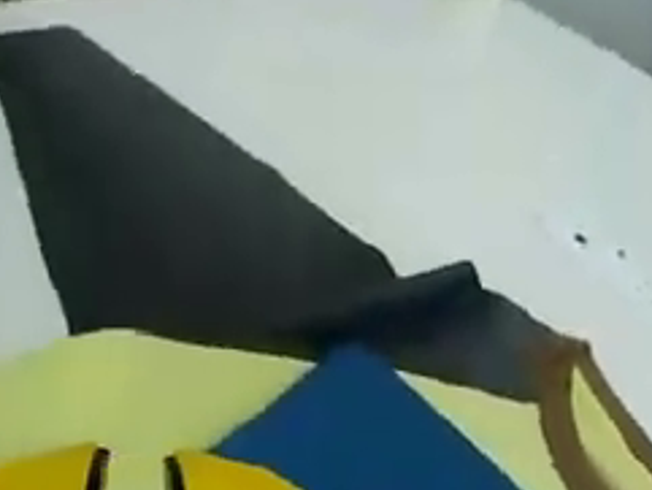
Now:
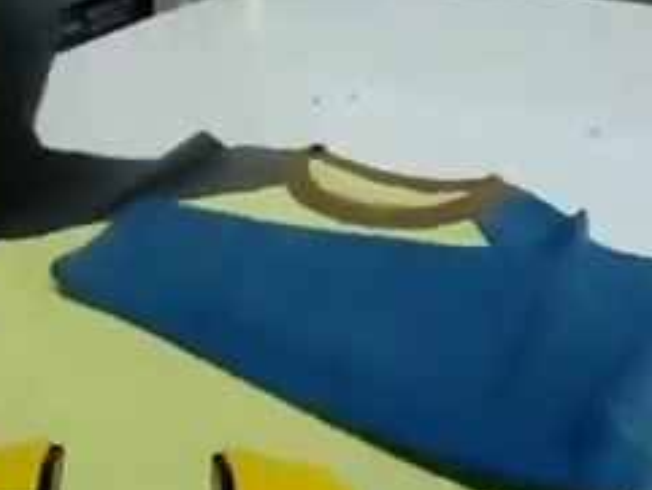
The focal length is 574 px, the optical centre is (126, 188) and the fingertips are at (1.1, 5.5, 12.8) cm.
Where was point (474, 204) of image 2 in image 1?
out of view
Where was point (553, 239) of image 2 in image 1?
out of view
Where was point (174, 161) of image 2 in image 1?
[416, 295]
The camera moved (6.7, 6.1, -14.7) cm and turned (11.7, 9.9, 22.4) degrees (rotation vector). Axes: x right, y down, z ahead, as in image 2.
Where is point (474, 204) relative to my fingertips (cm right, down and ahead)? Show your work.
Same point in image 1: out of view, so can't triangulate
Estimated depth: about 26.5 cm
Right of the camera: about 18.5 cm
Down from the camera: about 0.8 cm
Offset = (right, down, depth) - fingertips = (18.5, 0.8, 26.5) - (1.1, 5.5, 12.8) = (17.4, -4.7, 13.7) cm
Between the fingers? no
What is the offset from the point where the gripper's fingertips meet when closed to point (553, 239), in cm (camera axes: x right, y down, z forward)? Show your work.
Same point in image 1: out of view, so can't triangulate
Estimated depth: about 22.1 cm
Right of the camera: about 20.7 cm
Down from the camera: about 2.5 cm
Offset = (right, down, depth) - fingertips = (20.7, 2.5, 22.1) - (1.1, 5.5, 12.8) = (19.6, -3.0, 9.3) cm
Between the fingers? no
